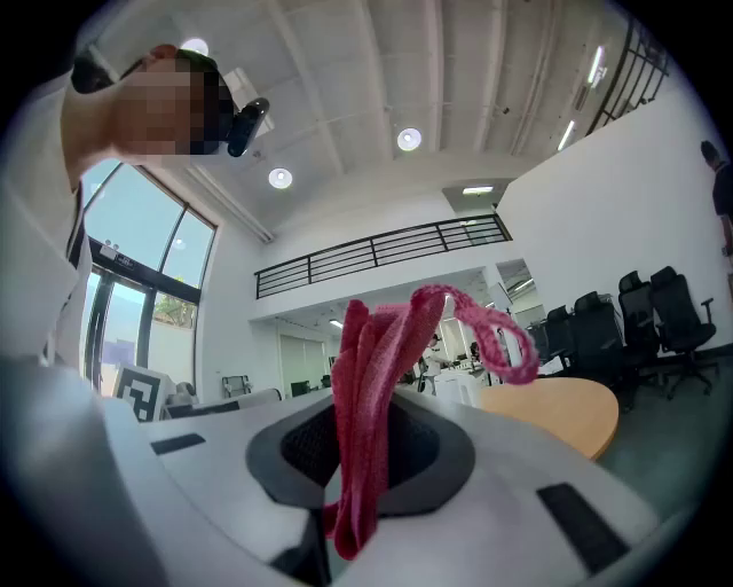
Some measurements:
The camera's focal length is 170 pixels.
1. Please tell me the depth of point (448, 213) as seen from the camera.
It's roughly 3.68 metres from the lens.
2. Please give distance of point (448, 213) from point (260, 353).
About 5.78 metres.
3. Which of point (510, 343) and point (480, 256) is at the front, depth-wise?
I'd say point (510, 343).
4. I need the actual distance from point (480, 256) to point (239, 328), not the on-screen one.
About 5.39 metres, straight-line.
5. Distance from point (254, 342) to point (209, 236)?
Close to 2.78 metres.
6. Is point (254, 342) in excess of 8 metres from the lens? (Y/N)
N
7. How far is point (209, 236) from where the picture was taken?
About 3.12 metres from the camera.
